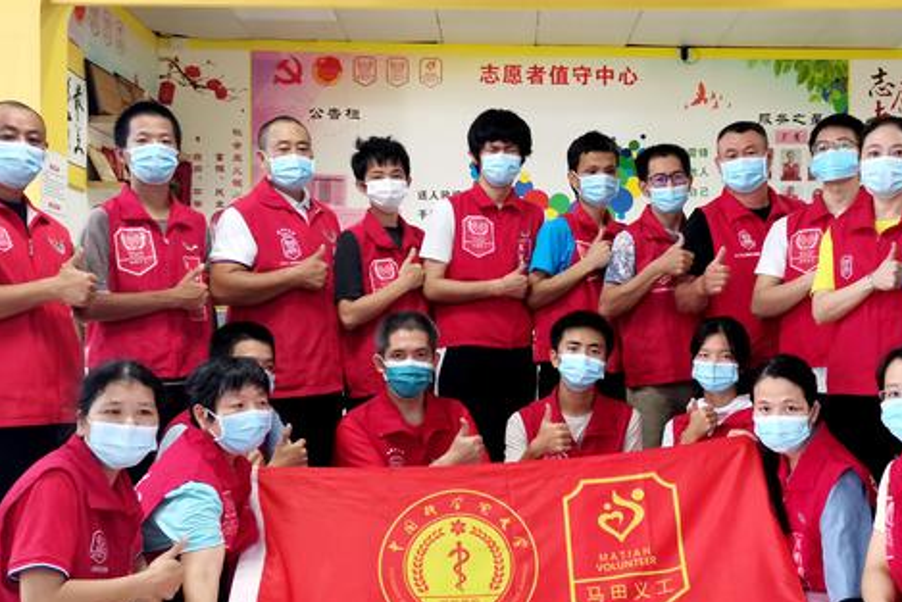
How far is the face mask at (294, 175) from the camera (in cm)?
348.0
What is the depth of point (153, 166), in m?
3.480
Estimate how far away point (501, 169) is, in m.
3.710
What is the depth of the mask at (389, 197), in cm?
358.0
